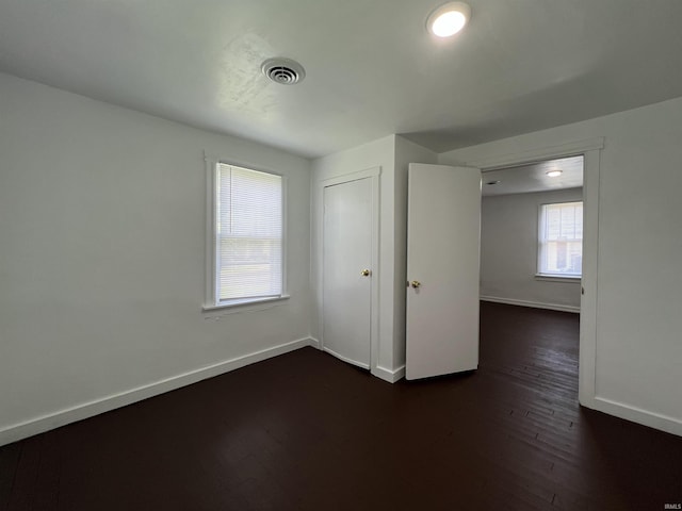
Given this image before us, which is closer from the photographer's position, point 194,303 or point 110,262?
point 110,262

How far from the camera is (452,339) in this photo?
2.77 m

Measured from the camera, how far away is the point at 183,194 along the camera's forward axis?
2494 mm

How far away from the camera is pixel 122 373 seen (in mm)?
2207

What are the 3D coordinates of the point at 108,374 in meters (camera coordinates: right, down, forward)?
(-1.84, 0.94, 2.14)

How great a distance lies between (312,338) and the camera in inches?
139

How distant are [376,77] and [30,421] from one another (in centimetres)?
327

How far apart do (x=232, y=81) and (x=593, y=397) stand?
365 centimetres

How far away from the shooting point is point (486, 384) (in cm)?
261

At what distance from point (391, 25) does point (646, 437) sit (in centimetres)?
311

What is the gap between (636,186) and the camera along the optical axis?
6.82 ft

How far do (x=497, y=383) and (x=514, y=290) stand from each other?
13.9 ft

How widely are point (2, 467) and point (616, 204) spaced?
14.8ft

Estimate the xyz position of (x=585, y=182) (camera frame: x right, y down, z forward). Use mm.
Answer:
(2080, -621, 2312)

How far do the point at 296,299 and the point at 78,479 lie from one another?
7.31ft

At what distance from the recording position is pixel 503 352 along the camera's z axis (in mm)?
3389

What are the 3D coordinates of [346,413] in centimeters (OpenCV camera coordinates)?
(5, 125, 215)

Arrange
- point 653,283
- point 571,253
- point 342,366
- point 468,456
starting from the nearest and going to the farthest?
point 468,456
point 653,283
point 342,366
point 571,253

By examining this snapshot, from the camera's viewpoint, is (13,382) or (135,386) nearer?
(13,382)

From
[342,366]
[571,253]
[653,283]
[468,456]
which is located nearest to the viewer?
[468,456]

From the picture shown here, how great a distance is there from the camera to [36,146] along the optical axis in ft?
6.09

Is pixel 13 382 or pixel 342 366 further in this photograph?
pixel 342 366

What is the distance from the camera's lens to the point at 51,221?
6.28 feet
